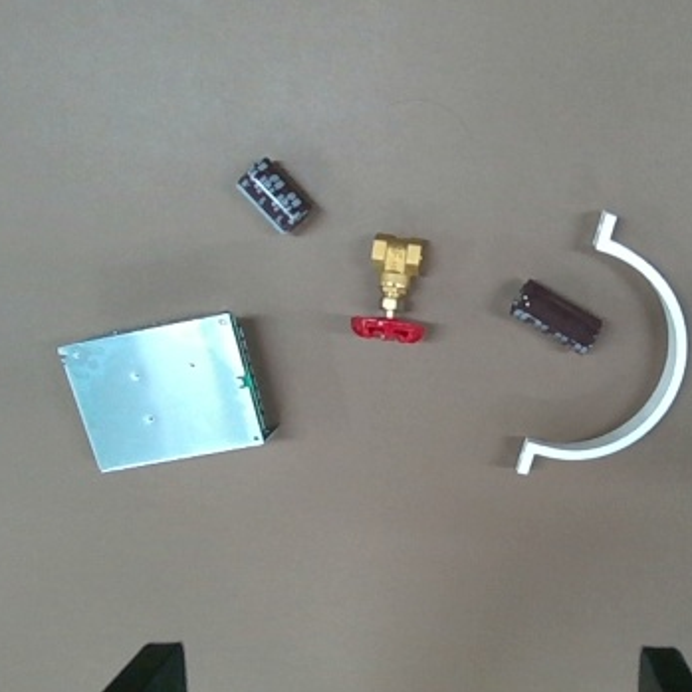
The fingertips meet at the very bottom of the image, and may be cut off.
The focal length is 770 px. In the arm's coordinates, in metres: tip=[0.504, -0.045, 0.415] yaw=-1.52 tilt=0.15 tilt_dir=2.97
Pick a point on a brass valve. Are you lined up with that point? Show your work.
Brass valve: at (399, 256)
Spot straight below the gripper: (465, 350)
Error right in the image ≈ -0.043 m
Error up in the image ≈ 0.071 m
Image right, in the arm's axes = (cos(yaw), sin(yaw)) = (cos(-1.52), sin(-1.52)) = (0.051, -0.999)
Image up, in the arm's axes = (-sin(yaw), cos(yaw)) = (0.999, 0.051)
Move = error right × image right + error up × image up = -0.043 × (0.051, -0.999) + 0.071 × (0.999, 0.051) = (0.069, 0.047) m
Target = tip + move = (0.504, -0.045) + (0.069, 0.047) = (0.573, 0.002) m
Distance to move = √(0.069² + 0.047²) = 0.083 m
Lined up (within 0.02 m)? 0.083 ≥ 0.02, so no
